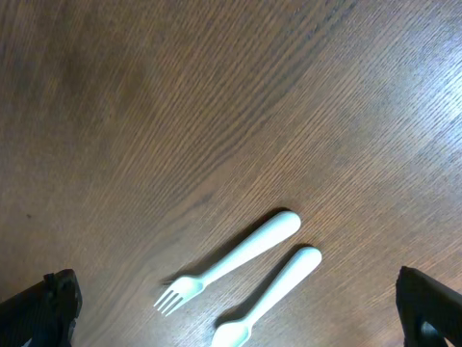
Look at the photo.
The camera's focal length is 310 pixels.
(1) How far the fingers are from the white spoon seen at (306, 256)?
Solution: The Euclidean distance from the gripper fingertips to the white spoon seen at (306, 256) is 181 millimetres.
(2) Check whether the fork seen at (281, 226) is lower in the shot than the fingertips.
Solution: No.
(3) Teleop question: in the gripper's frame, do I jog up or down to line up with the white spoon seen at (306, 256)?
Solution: To aim directly at the white spoon seen at (306, 256), the end effector must shift, in its own frame, down.
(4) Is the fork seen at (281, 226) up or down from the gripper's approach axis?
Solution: In the end effector's frame, pointing straight at the fork seen at (281, 226) requires the gripper to move down.
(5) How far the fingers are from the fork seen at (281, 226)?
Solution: The Euclidean distance from the gripper fingertips to the fork seen at (281, 226) is 157 millimetres.
